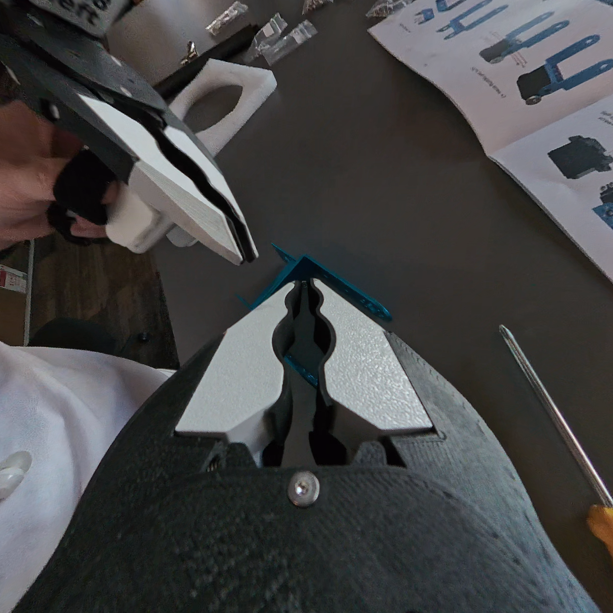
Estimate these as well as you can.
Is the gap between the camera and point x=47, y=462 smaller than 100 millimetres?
no
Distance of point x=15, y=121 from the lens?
147 millimetres
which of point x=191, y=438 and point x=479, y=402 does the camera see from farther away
point x=479, y=402
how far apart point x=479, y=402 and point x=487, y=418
8 millimetres
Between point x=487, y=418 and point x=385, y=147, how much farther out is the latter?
77 millimetres
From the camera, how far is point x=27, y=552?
138 millimetres
